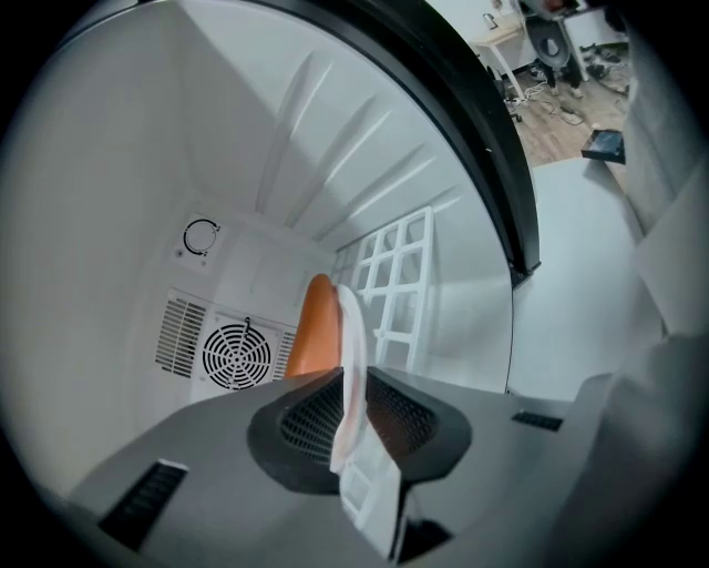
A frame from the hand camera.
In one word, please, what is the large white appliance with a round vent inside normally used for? Cooling
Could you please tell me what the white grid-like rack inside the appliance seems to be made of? White plastic
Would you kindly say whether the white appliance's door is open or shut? The appliance's door is open.
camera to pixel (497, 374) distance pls 155 millimeters.
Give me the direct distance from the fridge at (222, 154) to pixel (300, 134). 81 millimeters.
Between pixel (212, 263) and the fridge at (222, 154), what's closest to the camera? The fridge at (222, 154).
